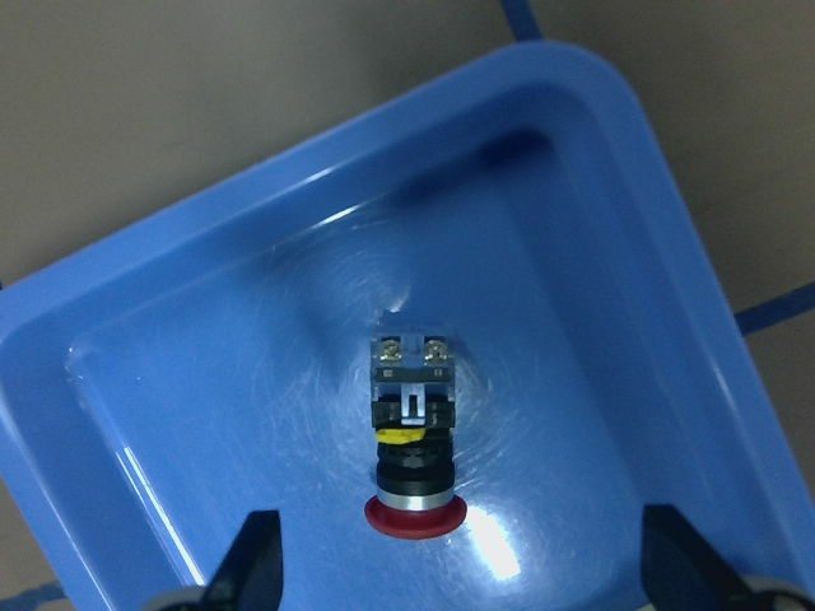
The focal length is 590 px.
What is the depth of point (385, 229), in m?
0.23
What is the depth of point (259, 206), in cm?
20.7
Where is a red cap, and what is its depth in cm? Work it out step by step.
Position in the image: (395, 522)
Edge pixels: (367, 518), (464, 518)
Size in pixels = 464 - 367 = 97 px
Real size: about 3.5 cm
Distance from the camera = focal length * real size / size in pixels = 590 * 3.5 / 97 = 21.3 cm
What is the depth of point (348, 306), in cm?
23.7
